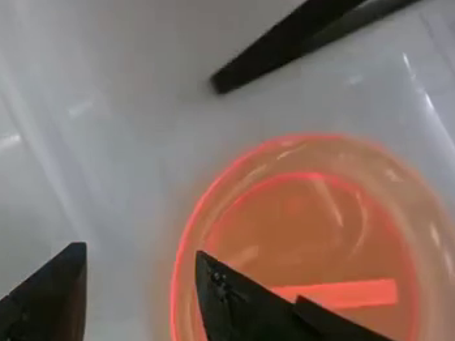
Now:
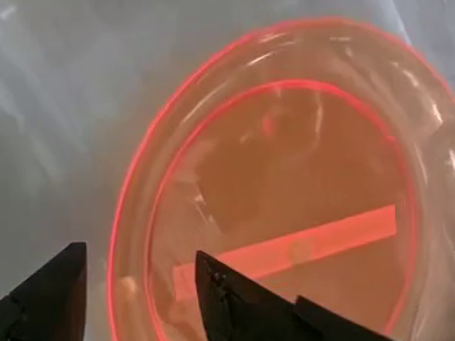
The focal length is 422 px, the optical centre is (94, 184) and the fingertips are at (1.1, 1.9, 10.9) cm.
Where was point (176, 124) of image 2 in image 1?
[224, 197]
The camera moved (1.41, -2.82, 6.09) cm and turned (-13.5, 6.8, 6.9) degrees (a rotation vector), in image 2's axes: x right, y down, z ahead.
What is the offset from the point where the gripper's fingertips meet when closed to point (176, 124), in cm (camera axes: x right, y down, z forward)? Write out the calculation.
Same point in image 1: (224, 197)
Lens distortion: small
Corrected for the turn = (224, 197) rotated by (13.5, -6.8, -6.9) degrees = (168, 85)
Parallax in y = 85 - 124 = -39 px
Pixels from centre = 85 - 184 = -99 px
Depth = (focal length * move down - pixels from centre * move ahead) / parallax = (422 * (-2.82) - (-99) * 6.09) / (-39) = (-1190.04 - (-602.91)) / (-39) = -587.13 / (-39) = 15.1 cm
Right of the camera = (x - centre x) * depth / focal length = (176 - 94) * 15.1 / 422 = 2.9 cm
Down from the camera = (y - centre y) * depth / focal length = (124 - 184) * 15.1 / 422 = -2.1 cm
Offset = (right, down, depth) - fingertips = (2.9, -2.1, 15.1) - (1.1, 1.9, 10.9) = (1.8, -4.0, 4.2) cm
Between the fingers? no
